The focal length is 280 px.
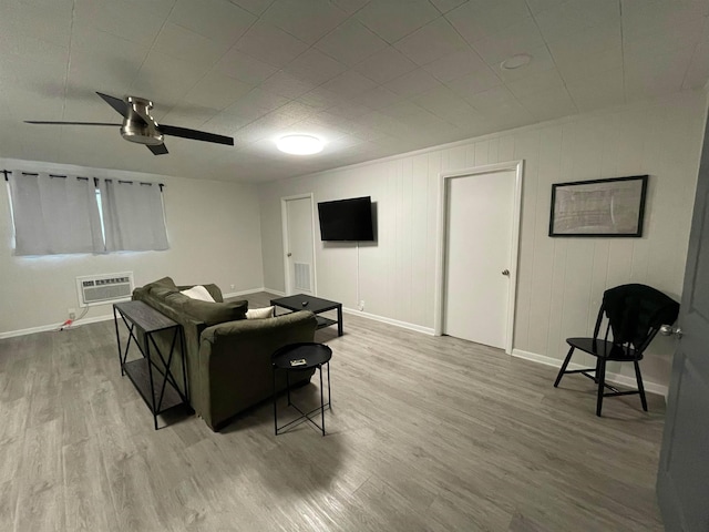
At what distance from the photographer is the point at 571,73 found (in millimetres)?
1852

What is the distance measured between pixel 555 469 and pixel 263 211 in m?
6.15

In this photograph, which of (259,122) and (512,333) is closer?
(259,122)

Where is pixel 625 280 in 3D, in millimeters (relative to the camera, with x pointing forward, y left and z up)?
(2443, -2337, -129)

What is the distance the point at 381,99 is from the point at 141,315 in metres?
2.60

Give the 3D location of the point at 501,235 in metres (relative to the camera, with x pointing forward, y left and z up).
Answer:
(3.15, -1.63, 0.34)

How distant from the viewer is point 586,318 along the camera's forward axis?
2.67 meters

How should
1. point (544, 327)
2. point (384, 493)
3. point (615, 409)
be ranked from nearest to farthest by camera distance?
point (384, 493)
point (615, 409)
point (544, 327)

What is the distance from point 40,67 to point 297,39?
1.56m

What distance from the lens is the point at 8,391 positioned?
99.5 inches

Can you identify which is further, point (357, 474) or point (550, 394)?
point (550, 394)

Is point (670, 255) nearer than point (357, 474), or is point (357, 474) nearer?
point (357, 474)

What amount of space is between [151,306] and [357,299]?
2.87 m

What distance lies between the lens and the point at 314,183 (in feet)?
16.6

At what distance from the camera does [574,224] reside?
2639mm

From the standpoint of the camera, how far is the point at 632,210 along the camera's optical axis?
2.37m

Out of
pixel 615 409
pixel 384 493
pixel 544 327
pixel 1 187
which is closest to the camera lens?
pixel 384 493

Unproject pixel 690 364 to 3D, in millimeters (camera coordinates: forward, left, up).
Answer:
(1204, -1430, -417)

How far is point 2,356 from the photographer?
3.27 m

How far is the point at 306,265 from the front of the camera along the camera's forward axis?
5570 millimetres

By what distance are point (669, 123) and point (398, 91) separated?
212 centimetres

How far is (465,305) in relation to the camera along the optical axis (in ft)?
11.6

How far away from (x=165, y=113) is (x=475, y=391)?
11.6 ft
